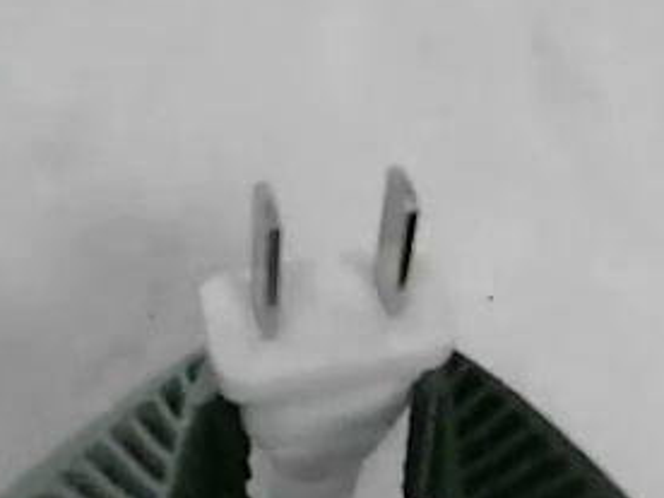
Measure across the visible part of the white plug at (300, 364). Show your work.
Physical size: about 2.6 cm
Edges: (221, 387), (448, 324)
Size in the image = sqrt((448 - 221)^2 + (387 - 324)^2) = 236 px
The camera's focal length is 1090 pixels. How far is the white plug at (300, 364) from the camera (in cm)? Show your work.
Depth = focal length * physical size / size in the image = 1090 * 2.6 / 236 = 12.0 cm
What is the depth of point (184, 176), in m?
0.165
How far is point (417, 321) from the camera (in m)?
0.122
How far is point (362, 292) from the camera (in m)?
0.125
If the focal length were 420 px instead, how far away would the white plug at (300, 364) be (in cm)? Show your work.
Depth = focal length * physical size / size in the image = 420 * 2.6 / 236 = 4.6 cm
